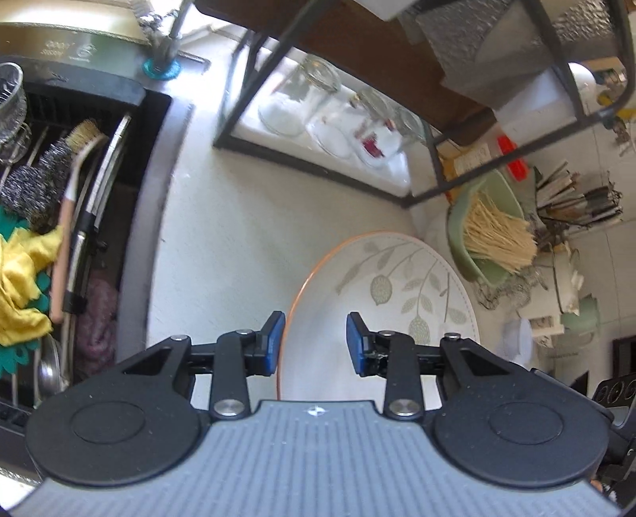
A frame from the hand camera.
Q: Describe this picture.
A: A black and grey gripper with blue-tipped fingers is over a white plate with a leaf design on a kitchen counter, between a dark sink area full of cleaning items and a rack holding glassware.
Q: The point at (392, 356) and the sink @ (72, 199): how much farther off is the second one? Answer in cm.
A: 13.4 centimetres
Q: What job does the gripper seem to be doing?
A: Handling a plate on a kitchen counter
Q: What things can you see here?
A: There's a leaf-patterned plate, a green container of thin wooden sticks, some clear glassware on a rack, a yellow cloth, metal scrubbers, utensils and a black gripper.
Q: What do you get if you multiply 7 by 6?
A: Seven times six is 42.
